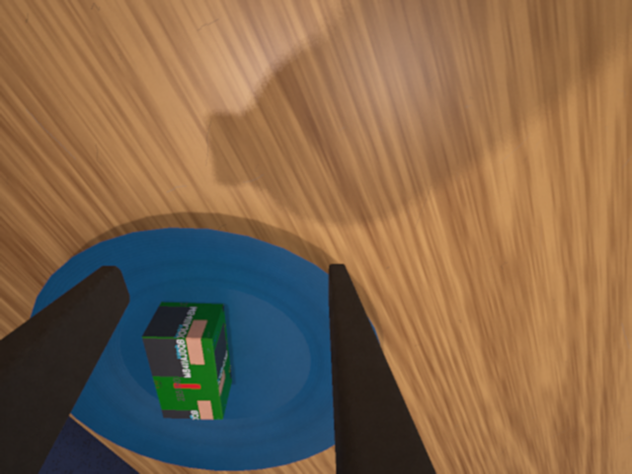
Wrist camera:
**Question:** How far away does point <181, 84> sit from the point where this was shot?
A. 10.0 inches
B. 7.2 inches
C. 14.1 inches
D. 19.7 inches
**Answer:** B

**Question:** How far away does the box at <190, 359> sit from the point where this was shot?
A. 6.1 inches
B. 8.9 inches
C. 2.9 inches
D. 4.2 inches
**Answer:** B

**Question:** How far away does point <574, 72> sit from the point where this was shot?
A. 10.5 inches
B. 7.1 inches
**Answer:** B

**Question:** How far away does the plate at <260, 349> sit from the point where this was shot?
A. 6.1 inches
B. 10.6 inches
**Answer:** B

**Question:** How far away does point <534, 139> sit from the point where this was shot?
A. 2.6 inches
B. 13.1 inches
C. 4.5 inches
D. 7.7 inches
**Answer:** D

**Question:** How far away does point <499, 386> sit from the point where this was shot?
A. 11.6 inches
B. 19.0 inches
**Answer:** A

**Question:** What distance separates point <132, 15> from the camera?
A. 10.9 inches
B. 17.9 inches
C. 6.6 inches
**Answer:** C

